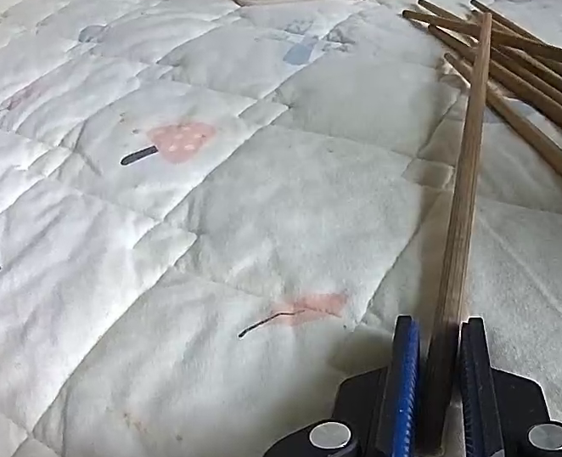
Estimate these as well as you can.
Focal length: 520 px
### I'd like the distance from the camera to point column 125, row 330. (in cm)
13.3

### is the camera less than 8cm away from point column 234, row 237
No

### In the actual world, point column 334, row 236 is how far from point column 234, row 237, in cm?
3.0

